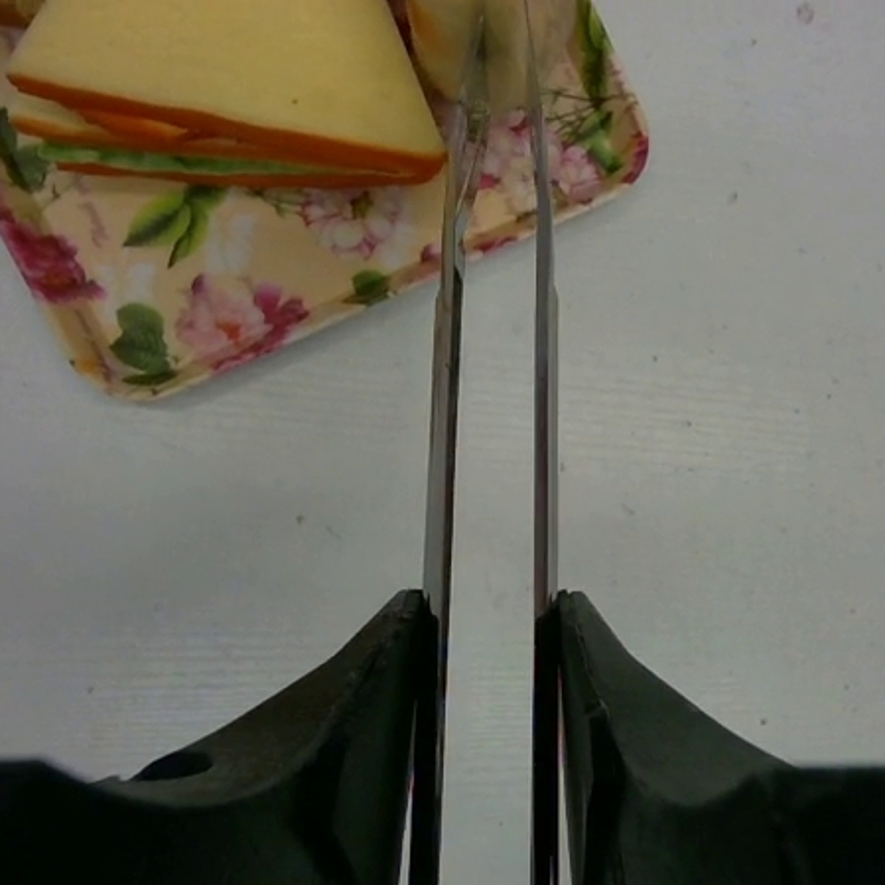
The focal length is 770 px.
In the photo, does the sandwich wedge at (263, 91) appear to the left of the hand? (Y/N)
Y
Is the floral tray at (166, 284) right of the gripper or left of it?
left
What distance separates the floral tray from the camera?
~0.258 meters
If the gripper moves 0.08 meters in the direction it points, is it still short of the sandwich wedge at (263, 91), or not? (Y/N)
Y
